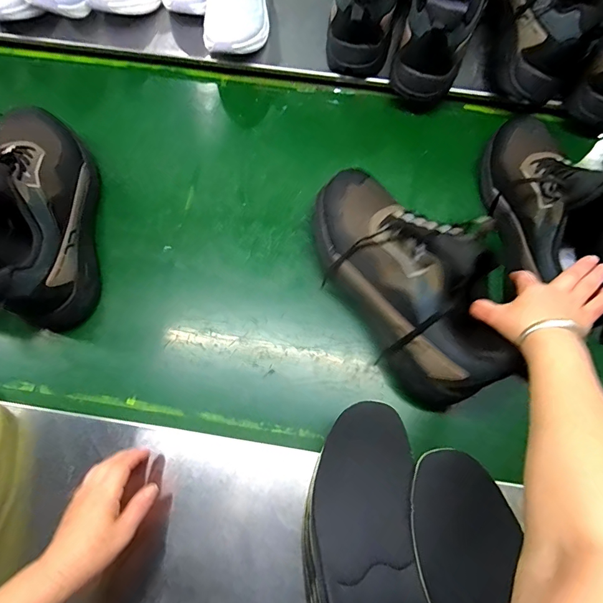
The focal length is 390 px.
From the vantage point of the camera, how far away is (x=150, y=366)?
52.3 cm

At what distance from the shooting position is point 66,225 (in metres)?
0.498

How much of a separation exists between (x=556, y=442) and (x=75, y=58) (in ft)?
2.885

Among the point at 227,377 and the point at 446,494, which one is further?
the point at 227,377

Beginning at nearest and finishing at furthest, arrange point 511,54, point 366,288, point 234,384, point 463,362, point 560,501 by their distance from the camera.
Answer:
point 560,501
point 463,362
point 366,288
point 234,384
point 511,54

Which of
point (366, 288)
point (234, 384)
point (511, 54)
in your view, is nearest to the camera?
point (366, 288)

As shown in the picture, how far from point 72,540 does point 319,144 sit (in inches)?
23.39

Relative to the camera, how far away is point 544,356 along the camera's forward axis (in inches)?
13.12

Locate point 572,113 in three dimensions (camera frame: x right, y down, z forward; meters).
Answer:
(0.419, -0.291, 0.602)

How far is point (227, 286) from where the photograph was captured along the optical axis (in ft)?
1.836

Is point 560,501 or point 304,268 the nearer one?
point 560,501

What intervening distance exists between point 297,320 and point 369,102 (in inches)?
15.31

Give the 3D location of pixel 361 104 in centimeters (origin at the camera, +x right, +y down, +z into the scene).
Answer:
(10.0, -32.7, 64.6)

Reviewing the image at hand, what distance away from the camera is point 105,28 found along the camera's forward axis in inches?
26.55

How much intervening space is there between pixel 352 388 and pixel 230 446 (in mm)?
170

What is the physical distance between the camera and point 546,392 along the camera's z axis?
309mm

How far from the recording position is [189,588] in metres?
0.421

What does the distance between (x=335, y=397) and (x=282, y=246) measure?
0.746 ft

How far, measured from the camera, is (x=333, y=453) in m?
0.416

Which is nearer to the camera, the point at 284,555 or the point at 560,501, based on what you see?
the point at 560,501

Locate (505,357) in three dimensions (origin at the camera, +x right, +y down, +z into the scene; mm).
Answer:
(204, 56, 389)

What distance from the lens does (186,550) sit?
432 millimetres

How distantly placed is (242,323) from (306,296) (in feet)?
0.317
